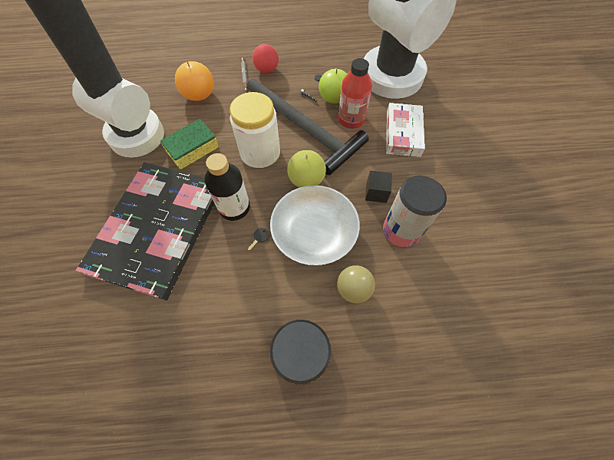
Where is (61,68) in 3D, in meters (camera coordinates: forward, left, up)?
(0.753, 0.556, 0.367)

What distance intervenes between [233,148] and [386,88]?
0.339 metres

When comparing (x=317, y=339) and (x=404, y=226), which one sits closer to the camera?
(x=317, y=339)

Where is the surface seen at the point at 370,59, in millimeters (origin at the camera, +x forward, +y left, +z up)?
(716, -137, 368)

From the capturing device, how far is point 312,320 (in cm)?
51.0

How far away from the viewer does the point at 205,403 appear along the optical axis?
0.460 metres

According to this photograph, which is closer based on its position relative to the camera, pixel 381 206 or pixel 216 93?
pixel 381 206

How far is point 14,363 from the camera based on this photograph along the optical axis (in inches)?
19.00

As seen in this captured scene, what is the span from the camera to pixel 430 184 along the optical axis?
1.552 ft

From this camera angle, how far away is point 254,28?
0.816 m

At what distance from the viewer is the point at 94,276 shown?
0.538 meters

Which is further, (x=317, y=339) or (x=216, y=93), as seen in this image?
(x=216, y=93)

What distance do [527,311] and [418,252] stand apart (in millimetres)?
184

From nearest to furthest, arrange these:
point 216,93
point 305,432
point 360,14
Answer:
point 305,432, point 216,93, point 360,14

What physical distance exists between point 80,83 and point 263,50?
0.349m

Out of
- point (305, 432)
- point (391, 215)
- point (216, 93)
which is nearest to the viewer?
point (305, 432)

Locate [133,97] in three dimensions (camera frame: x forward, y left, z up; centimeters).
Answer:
(56.2, 29.4, 22.4)

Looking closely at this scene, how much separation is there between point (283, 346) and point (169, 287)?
0.671 feet

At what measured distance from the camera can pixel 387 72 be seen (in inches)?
27.18

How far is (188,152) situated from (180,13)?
1.573 ft

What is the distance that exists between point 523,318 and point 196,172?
606 mm

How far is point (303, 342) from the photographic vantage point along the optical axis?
0.462 meters

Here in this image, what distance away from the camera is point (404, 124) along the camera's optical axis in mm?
649
